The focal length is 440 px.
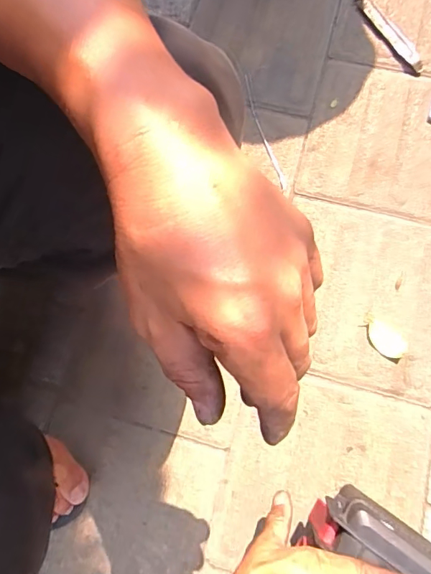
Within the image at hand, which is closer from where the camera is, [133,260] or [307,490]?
[133,260]

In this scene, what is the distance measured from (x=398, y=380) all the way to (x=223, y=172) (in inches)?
19.53

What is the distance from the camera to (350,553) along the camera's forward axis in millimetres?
475

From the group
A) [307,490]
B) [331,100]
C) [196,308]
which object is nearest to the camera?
[196,308]

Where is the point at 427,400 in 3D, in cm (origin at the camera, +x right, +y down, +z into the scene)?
(27.8, 14.5, 59.0)

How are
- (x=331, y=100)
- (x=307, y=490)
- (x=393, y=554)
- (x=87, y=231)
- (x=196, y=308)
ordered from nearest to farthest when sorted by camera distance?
(x=196, y=308) → (x=87, y=231) → (x=393, y=554) → (x=307, y=490) → (x=331, y=100)

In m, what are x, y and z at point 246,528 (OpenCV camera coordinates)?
(0.043, 0.294, 0.611)

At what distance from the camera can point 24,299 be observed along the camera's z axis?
26.56 inches

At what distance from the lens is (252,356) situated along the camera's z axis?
193 mm

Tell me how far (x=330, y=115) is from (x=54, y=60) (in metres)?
0.56

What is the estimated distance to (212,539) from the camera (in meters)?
0.62

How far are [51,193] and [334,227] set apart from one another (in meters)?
0.45

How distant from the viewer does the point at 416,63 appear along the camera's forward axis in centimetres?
64.9

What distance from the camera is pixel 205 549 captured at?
0.62 meters

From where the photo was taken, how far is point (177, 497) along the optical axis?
2.076ft

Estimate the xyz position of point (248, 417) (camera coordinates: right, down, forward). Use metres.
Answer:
(0.046, 0.168, 0.627)

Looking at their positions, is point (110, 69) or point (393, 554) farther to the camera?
point (393, 554)

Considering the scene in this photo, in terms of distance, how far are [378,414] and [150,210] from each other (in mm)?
512

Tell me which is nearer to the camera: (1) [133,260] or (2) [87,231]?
(1) [133,260]

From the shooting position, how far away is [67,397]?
26.57 inches

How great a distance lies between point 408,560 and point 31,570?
34.8 centimetres

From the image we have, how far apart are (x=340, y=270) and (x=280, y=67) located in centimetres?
35.9

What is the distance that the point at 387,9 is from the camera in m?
0.68
